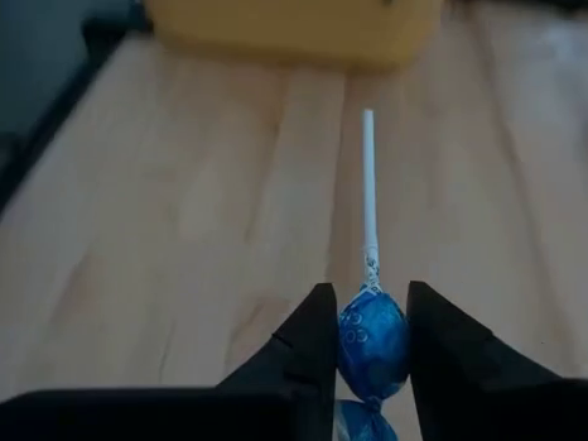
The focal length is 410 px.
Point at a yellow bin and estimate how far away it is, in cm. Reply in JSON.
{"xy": [357, 33], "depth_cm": 32.8}
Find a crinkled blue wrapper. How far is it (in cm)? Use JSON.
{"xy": [374, 327], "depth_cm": 9.4}
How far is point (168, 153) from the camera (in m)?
0.283
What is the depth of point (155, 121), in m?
0.300
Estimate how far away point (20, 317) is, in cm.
20.8
